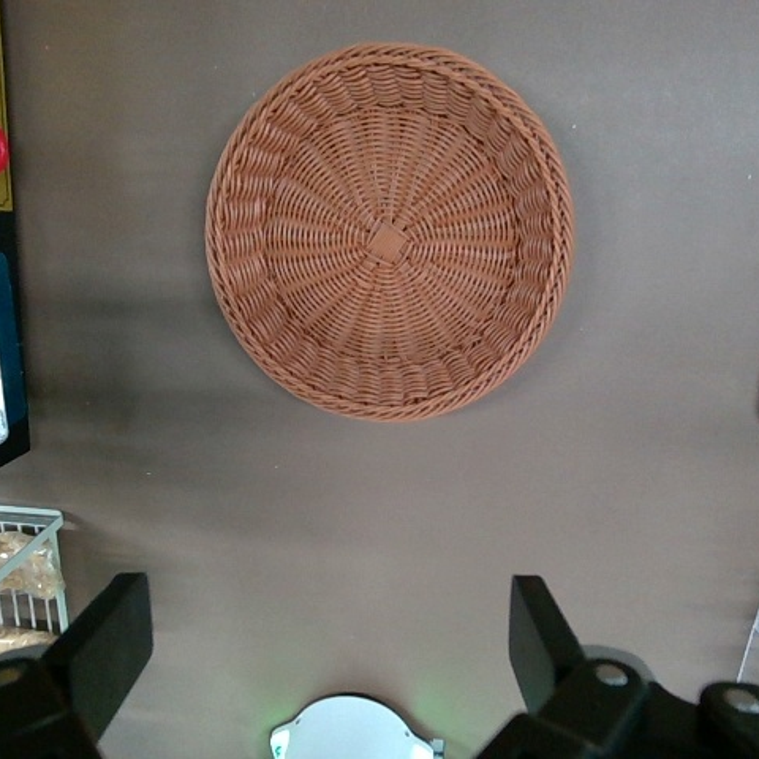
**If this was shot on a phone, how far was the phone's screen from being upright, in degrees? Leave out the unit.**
72

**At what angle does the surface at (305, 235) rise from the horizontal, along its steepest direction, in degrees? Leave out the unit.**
2

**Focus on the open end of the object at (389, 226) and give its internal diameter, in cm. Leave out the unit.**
27.5

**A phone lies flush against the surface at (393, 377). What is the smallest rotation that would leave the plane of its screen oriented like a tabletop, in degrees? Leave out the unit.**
52

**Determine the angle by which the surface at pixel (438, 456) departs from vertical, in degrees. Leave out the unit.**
90

